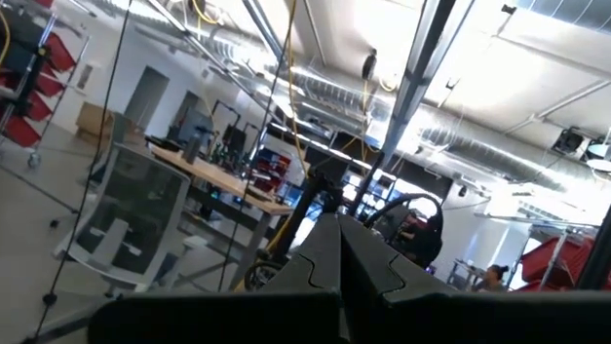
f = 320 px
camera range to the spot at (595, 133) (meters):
3.17
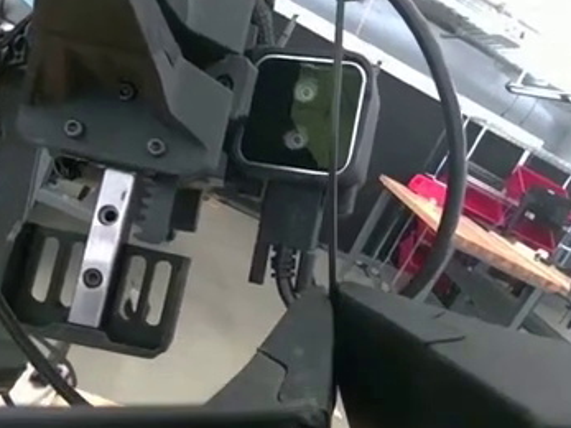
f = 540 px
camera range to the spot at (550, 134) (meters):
4.73
